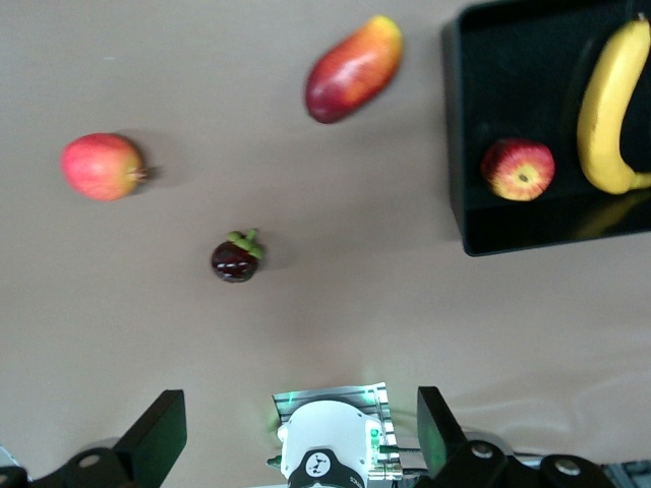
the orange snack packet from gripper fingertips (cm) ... not found
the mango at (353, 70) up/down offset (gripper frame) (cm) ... up by 22
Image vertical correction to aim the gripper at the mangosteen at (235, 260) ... up
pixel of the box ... (479, 101)
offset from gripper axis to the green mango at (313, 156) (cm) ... can't see any green mango
